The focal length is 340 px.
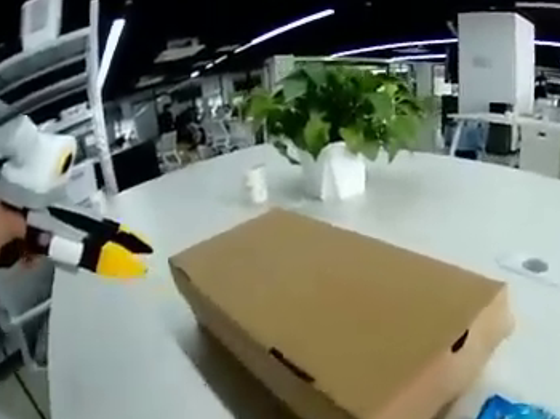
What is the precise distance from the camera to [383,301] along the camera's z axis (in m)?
0.209

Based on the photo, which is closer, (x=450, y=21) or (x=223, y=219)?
(x=223, y=219)

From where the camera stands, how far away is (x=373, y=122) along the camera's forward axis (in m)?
0.635

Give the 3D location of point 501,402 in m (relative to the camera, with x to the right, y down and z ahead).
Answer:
(0.141, 0.124, 0.158)

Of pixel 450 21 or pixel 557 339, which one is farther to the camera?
pixel 450 21

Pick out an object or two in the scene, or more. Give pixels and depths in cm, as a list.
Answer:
- white tabletop (552, 232): 43.8 cm
- potted plant (336, 128): 64.4 cm
- closed cardboard box (336, 328): 19.4 cm

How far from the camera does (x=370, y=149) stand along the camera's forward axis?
0.646m

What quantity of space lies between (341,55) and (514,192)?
22.132 ft

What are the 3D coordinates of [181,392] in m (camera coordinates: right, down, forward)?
(-0.106, 0.166, 0.284)

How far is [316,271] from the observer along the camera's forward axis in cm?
26.5

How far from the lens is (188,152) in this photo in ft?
17.971

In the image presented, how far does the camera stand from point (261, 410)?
248mm

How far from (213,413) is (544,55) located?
24.232 ft

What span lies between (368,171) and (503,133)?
13.092ft

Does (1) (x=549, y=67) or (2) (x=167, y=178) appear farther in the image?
(1) (x=549, y=67)

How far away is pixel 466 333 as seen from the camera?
166mm

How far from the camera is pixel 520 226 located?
1.563 feet

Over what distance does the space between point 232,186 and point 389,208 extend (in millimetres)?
549
